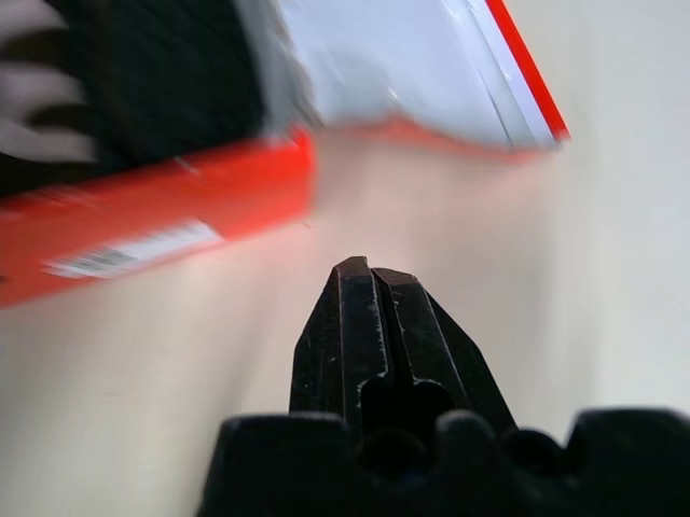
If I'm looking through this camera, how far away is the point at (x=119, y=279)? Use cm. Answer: 16.0
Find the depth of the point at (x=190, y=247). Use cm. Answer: 15.9
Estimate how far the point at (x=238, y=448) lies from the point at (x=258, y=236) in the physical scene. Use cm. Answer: 13.0
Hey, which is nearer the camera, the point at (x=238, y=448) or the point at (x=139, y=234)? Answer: point at (x=238, y=448)
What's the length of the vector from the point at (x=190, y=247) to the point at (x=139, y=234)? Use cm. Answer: 2.6
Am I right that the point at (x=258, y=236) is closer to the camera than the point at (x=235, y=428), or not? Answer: No
